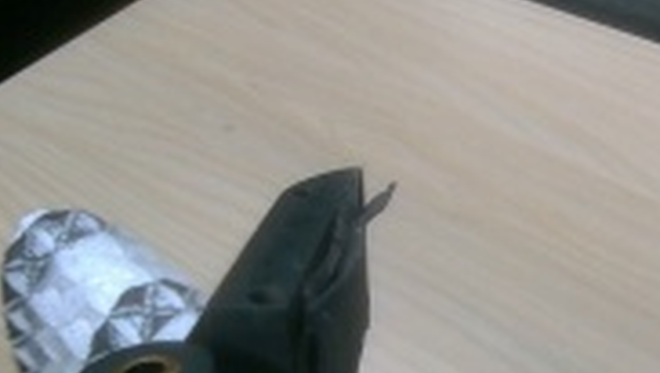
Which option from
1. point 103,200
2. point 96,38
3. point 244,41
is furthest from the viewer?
point 96,38

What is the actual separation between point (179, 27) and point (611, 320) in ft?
1.29

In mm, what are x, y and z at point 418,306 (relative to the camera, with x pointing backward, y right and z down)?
(-383, 44, 58)

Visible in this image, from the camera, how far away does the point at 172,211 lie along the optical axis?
47.1 centimetres

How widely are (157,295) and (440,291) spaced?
0.25m

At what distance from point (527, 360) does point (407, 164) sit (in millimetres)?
146

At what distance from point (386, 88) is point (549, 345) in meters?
0.21

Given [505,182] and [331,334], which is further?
[505,182]

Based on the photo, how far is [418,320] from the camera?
1.240 ft

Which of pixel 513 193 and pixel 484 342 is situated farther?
pixel 513 193

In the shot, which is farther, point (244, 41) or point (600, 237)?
point (244, 41)

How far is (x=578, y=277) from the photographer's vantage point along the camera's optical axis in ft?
1.22

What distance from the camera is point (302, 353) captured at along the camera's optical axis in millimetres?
81

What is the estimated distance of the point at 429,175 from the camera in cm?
44.3

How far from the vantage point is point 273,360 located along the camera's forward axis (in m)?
0.08

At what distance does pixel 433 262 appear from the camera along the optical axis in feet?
1.31

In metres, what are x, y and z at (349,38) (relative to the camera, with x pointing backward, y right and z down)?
(-0.552, 0.016, -0.103)

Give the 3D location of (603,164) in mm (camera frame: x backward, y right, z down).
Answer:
(-417, 151, -12)

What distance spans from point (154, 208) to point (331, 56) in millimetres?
156

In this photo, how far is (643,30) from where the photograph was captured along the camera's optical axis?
4.782 feet

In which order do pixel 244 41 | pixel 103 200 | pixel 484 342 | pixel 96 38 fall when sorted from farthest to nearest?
pixel 96 38 → pixel 244 41 → pixel 103 200 → pixel 484 342

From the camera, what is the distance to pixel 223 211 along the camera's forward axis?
461mm

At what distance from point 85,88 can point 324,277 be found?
522mm
